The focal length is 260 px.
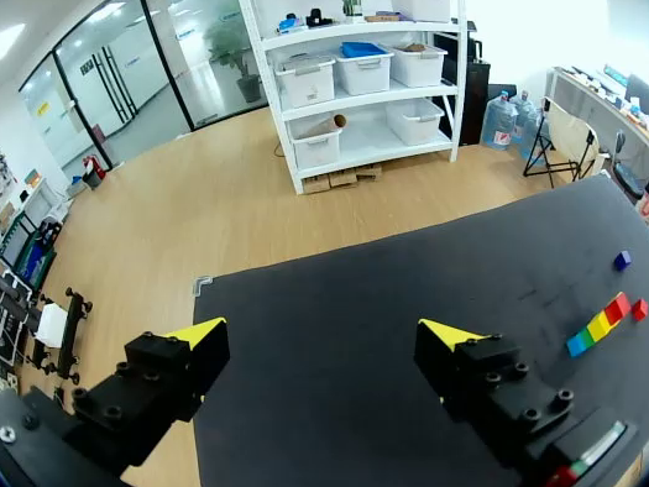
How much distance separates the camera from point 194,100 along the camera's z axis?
7.746 feet

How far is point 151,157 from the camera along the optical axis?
240.8 cm

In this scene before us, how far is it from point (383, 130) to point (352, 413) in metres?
1.760

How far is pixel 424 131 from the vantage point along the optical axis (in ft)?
4.800

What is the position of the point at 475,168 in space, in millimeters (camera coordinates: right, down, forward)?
(1058, -506, 1543)

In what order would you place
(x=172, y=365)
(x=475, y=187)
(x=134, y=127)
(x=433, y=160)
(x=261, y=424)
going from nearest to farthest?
1. (x=172, y=365)
2. (x=261, y=424)
3. (x=475, y=187)
4. (x=433, y=160)
5. (x=134, y=127)

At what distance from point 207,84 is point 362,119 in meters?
1.836

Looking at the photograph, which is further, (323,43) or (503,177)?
(503,177)

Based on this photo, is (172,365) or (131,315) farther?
(131,315)

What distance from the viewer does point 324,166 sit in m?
1.538

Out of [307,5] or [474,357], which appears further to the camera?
[307,5]

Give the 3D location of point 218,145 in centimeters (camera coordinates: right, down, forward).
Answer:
(-103.9, -94.8, 225.7)

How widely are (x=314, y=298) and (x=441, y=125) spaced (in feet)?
5.826

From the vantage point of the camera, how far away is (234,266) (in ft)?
4.458

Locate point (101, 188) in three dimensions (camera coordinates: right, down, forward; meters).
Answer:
(-2.699, -0.617, 2.239)

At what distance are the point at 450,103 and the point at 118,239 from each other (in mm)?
2693

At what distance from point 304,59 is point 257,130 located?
128.9 cm

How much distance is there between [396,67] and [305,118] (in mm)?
633

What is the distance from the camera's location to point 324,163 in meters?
1.537

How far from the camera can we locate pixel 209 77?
219.0cm

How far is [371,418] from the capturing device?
10.50 inches

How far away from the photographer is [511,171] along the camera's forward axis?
4.838 feet

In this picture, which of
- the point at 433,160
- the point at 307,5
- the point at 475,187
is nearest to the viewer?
the point at 307,5
